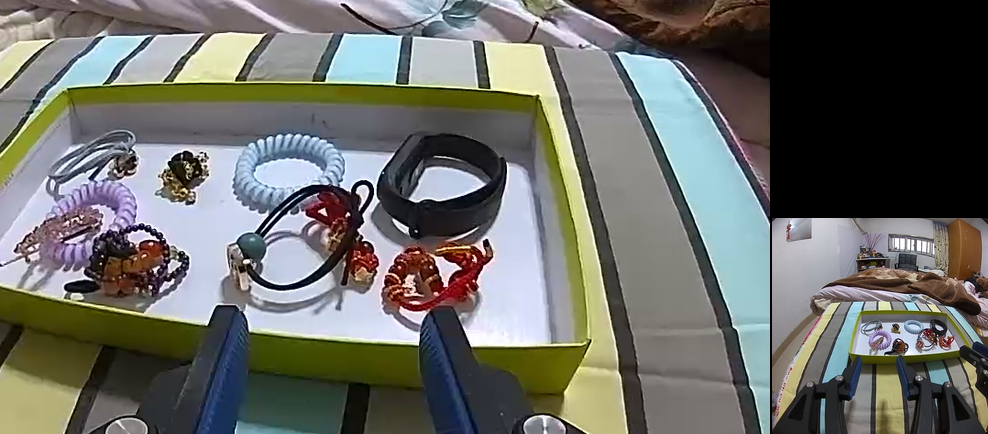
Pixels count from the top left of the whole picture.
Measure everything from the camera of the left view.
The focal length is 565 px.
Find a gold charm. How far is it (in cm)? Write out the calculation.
Location: (185, 175)
Edge pixels: (170, 201), (196, 152)
Size in pixels = sqrt((196 - 170)^2 + (201 - 152)^2) = 55 px
Actual size: about 2.8 cm
Depth = focal length * actual size / size in pixels = 565 * 2.8 / 55 = 28.8 cm
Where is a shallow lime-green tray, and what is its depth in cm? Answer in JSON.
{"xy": [274, 354], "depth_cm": 18.8}
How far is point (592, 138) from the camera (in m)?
0.299
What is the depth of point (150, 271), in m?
0.228
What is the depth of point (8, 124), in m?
0.355
